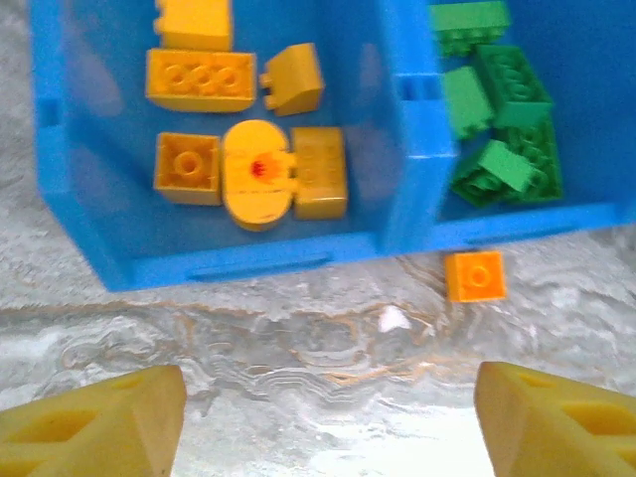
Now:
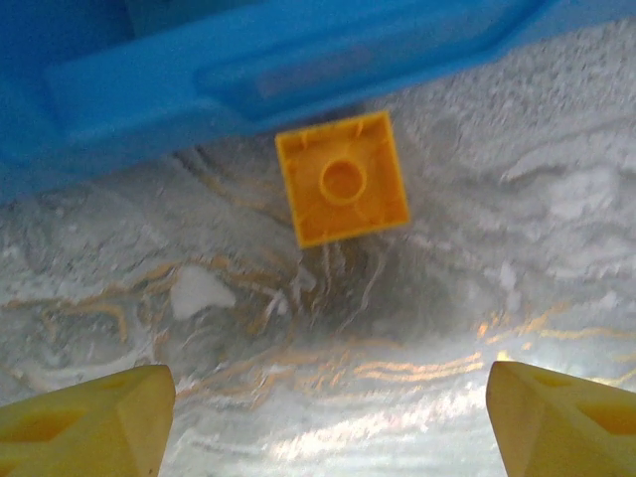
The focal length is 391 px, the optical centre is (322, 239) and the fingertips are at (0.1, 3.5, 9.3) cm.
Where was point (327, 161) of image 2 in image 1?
[474, 267]
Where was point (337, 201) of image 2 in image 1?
[476, 284]
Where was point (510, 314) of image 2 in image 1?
[533, 350]
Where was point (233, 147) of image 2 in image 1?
[422, 253]
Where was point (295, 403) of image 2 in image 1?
[433, 384]
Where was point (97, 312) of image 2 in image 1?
[340, 323]
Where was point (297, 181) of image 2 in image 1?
[461, 274]
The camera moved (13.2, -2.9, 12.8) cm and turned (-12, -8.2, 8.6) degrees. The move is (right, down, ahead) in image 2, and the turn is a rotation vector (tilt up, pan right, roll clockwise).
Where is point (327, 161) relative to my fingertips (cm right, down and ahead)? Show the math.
Same point in image 1: (474, 267)
Lens distortion: small
Corrected for the turn = (474, 267) rotated by (12, 8.2, -8.6) degrees = (542, 154)
Shift in x = 542 - 327 = 215 px
Pixels from centre = 542 - 322 = 220 px
Depth = (focal length * move right - pixels from centre * move ahead) / shift = (391 * 13.2 - 220 * 12.8) / 215 = (5161.2 - 2816) / 215 = 2345.2 / 215 = 10.9 cm
Right of the camera = (x - centre x) * depth / focal length = (327 - 322) * 10.9 / 391 = 0.1 cm
Down from the camera = (y - centre y) * depth / focal length = (161 - 239) * 10.9 / 391 = -2.2 cm
Offset = (right, down, depth) - fingertips = (0.1, -2.2, 10.9) - (0.1, 3.5, 9.3) = (0.0, -5.7, 1.6) cm
If I closed now, would that point be between the fingertips? no
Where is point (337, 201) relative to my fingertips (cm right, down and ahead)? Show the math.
Same point in image 1: (476, 284)
Lens distortion: small
Corrected for the turn = (476, 284) rotated by (12, 8.2, -8.6) degrees = (545, 172)
Shift in x = 545 - 337 = 208 px
Pixels from centre = 545 - 322 = 223 px
Depth = (focal length * move right - pixels from centre * move ahead) / shift = (391 * 13.2 - 223 * 12.8) / 208 = (5161.2 - 2854.4) / 208 = 2306.8 / 208 = 11.1 cm
Right of the camera = (x - centre x) * depth / focal length = (337 - 322) * 11.1 / 391 = 0.4 cm
Down from the camera = (y - centre y) * depth / focal length = (201 - 239) * 11.1 / 391 = -1.1 cm
Offset = (right, down, depth) - fingertips = (0.4, -1.1, 11.1) - (0.1, 3.5, 9.3) = (0.3, -4.6, 1.8) cm
If I closed now, would that point be between the fingertips? no
